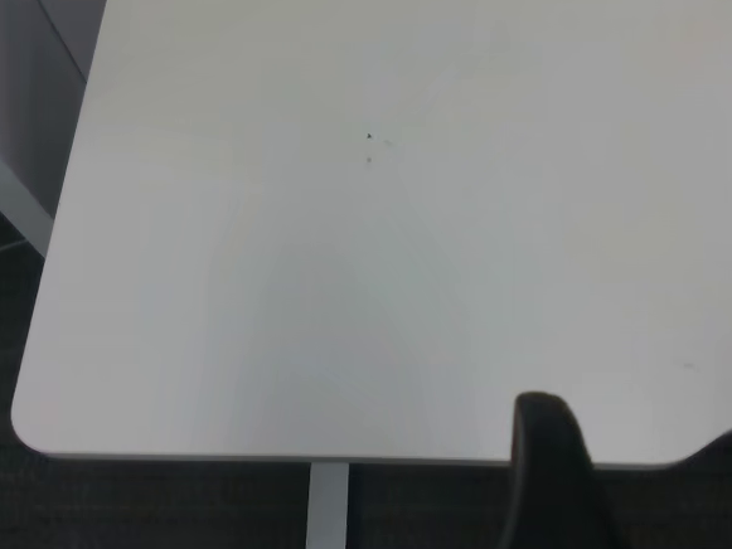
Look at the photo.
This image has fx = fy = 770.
> Depth to point (255, 73), please. Tell me briefly.
Around 60.6 cm.
> Which is further into the scene, point (494, 81) or point (329, 432)? Tell me briefly.
That's point (494, 81).
> Guess how far point (328, 204) is from the lens. Tell me briefly.
I'd estimate 55.3 cm.
> How far is point (576, 398) from where the picture was taken? Tell me briefly.
It's about 48.1 cm away.
> What's the depth to point (591, 214)? Tell me briefly.
Its depth is about 53.5 cm.
> please estimate depth for point (589, 11)
Tell me briefly.
About 61.0 cm.
> what's the real distance point (494, 81) to point (329, 432)
Tell me briefly.
Around 29.4 cm, point to point.
